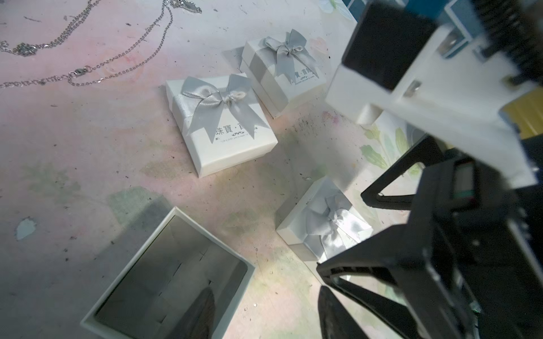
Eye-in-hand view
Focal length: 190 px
(1) How far should you strafe to line up with the bowed white jewelry box located at 235,147?
Solution: left: 0.024 meters
(2) by how far is the bowed white jewelry box located at 235,147 above or below the gripper axis in the wrist cam image
Solution: up: 0.042 meters
(3) Along the tool's pointing axis, how far past the tip is the bowed white jewelry box located at 235,147?
Solution: 0.085 meters
